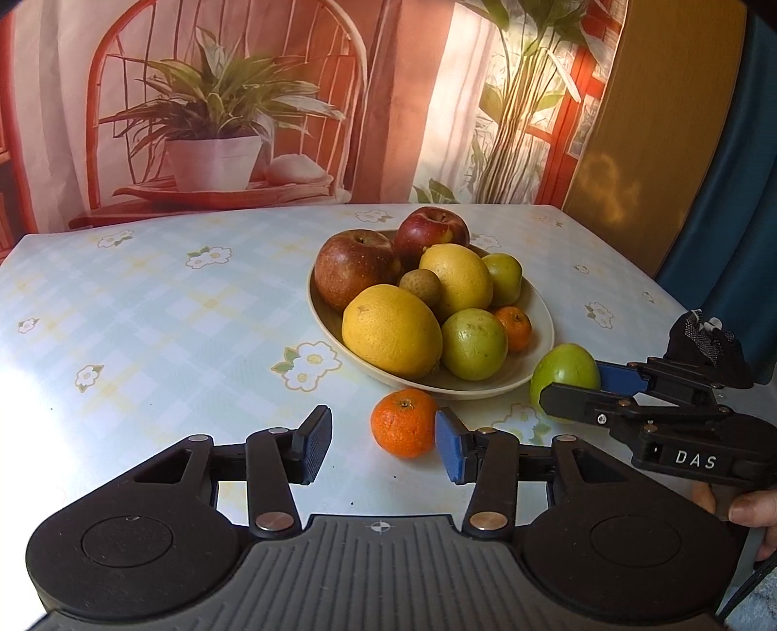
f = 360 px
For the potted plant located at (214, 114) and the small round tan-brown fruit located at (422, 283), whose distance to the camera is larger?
potted plant
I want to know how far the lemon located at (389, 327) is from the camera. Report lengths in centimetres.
19.4
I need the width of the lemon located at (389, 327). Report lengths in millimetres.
60
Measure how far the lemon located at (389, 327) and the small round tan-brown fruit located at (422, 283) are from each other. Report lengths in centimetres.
5.0
